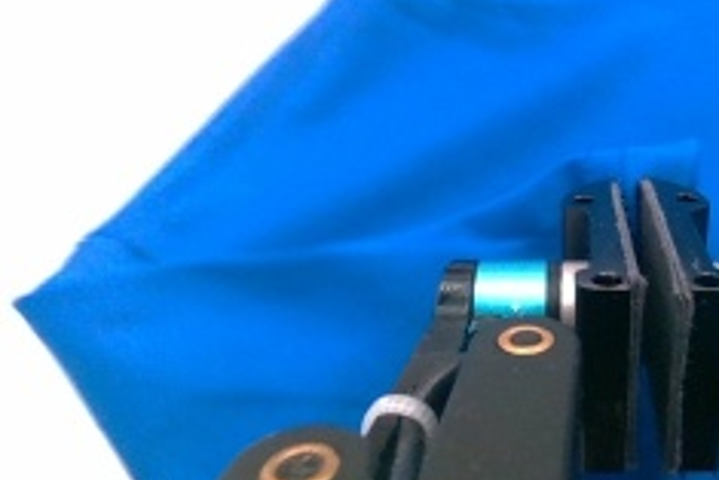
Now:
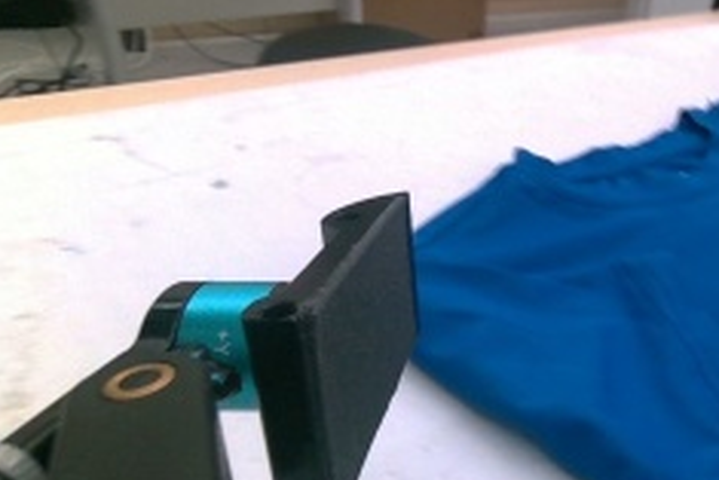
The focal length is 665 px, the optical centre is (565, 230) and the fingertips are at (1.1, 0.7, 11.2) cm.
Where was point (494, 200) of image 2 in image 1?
[344, 35]
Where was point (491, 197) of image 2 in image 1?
[338, 29]
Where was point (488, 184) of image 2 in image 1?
[335, 1]
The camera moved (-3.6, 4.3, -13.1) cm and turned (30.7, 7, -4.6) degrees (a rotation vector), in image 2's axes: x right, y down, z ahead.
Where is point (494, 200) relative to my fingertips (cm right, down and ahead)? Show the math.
Match in image 1: (344, 35)
Lens distortion: small
Without the rotation = (344, 35) rotated by (-30.7, -7, 4.6) degrees = (255, 378)
Disparity in x = 255 - 494 = -239 px
Pixels from centre = 255 - 565 = -310 px
Depth = (focal length * move right - pixels from centre * move ahead) / disparity = (665 * (-3.6) - (-310) * (-13.1)) / (-239) = (-2394 - 4061) / (-239) = -6455 / (-239) = 27.0 cm
Right of the camera = (x - centre x) * depth / focal length = (494 - 565) * 27.0 / 665 = -2.9 cm
Down from the camera = (y - centre y) * depth / focal length = (200 - 230) * 27.0 / 665 = -1.2 cm
Offset = (right, down, depth) - fingertips = (-2.9, -1.2, 27.0) - (1.1, 0.7, 11.2) = (-4.0, -1.9, 15.8) cm
Between the fingers? no
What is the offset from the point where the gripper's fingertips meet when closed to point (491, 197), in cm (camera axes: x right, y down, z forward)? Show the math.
Match in image 1: (338, 29)
Lens distortion: small
Without the rotation = (338, 29) rotated by (-30.7, -7, 4.6) degrees = (251, 372)
Disparity in x = 251 - 491 = -240 px
Pixels from centre = 251 - 565 = -314 px
Depth = (focal length * move right - pixels from centre * move ahead) / disparity = (665 * (-3.6) - (-314) * (-13.1)) / (-240) = (-2394 - 4113.4) / (-240) = -6507.4 / (-240) = 27.1 cm
Right of the camera = (x - centre x) * depth / focal length = (491 - 565) * 27.1 / 665 = -3.0 cm
Down from the camera = (y - centre y) * depth / focal length = (197 - 230) * 27.1 / 665 = -1.3 cm
Offset = (right, down, depth) - fingertips = (-3.0, -1.3, 27.1) - (1.1, 0.7, 11.2) = (-4.1, -2.0, 15.9) cm
Between the fingers? no
